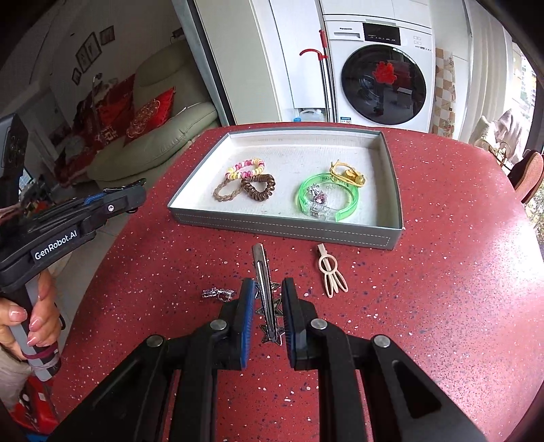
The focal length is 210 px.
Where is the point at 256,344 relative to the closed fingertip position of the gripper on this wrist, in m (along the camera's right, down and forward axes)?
(-0.010, 0.066, 0.042)

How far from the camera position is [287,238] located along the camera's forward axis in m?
0.237

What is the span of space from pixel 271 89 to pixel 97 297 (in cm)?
100.6

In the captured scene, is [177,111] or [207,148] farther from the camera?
[177,111]

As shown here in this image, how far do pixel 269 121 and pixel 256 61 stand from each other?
335 mm

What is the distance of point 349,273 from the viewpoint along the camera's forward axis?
19.4cm

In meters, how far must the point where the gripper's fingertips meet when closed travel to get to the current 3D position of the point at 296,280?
0.080

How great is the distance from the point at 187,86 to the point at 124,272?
1.362 meters

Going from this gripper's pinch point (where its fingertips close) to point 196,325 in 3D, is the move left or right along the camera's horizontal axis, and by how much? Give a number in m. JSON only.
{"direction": "left", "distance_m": 0.074}

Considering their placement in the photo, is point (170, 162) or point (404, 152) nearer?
point (404, 152)

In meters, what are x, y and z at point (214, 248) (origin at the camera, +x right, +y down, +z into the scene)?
(-0.065, 0.020, 0.252)

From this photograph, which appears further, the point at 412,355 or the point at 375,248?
the point at 375,248

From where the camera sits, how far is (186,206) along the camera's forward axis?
30.4 cm

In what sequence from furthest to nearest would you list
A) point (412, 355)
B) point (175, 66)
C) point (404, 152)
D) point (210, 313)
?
point (175, 66)
point (404, 152)
point (210, 313)
point (412, 355)

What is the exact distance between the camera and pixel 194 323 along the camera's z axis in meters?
0.196

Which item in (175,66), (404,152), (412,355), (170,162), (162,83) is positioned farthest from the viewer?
(162,83)

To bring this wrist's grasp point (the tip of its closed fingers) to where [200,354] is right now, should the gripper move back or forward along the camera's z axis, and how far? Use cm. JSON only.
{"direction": "back", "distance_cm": 7.2}

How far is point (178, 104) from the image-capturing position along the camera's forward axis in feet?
3.756

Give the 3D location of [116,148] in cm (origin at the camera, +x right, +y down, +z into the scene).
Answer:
(-103.6, -57.9, 108.1)

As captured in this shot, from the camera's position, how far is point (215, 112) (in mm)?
1006

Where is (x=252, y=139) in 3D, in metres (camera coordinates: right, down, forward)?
(-0.028, -0.181, 0.377)

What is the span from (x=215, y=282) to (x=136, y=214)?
10.07 inches

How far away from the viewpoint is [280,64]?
847 mm

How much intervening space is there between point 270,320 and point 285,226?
0.399 ft

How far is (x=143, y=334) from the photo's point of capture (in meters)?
0.196

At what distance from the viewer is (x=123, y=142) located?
1.101m

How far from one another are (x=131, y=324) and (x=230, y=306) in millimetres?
213
